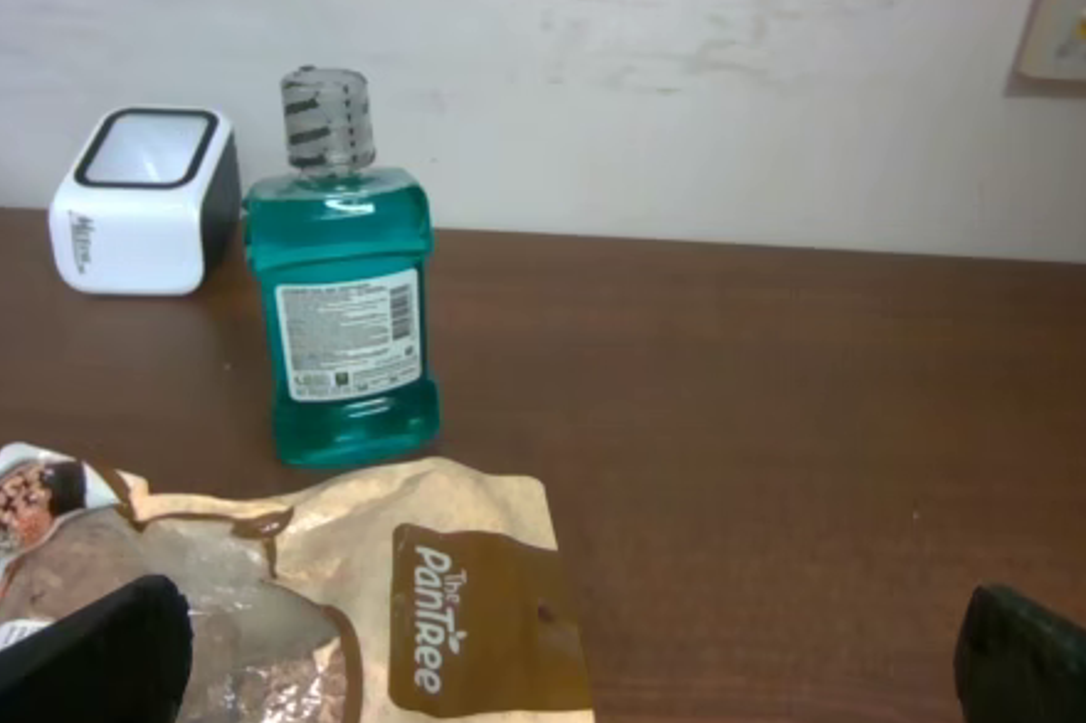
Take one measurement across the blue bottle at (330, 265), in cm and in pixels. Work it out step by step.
Physical span ≈ 6.8 cm
Endpoints: (253, 269), (423, 262)
Span in pixels = sqrt((423 - 253)^2 + (269 - 262)^2) = 170 px
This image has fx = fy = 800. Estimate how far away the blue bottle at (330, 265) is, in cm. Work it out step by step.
Depth = focal length * physical span / span in pixels = 800 * 6.8 / 170 = 32.0 cm
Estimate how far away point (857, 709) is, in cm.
27.7
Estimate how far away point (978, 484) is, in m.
0.39
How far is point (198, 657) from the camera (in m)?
0.24
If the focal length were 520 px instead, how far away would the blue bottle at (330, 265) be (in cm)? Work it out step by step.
Depth = focal length * physical span / span in pixels = 520 * 6.8 / 170 = 20.8 cm
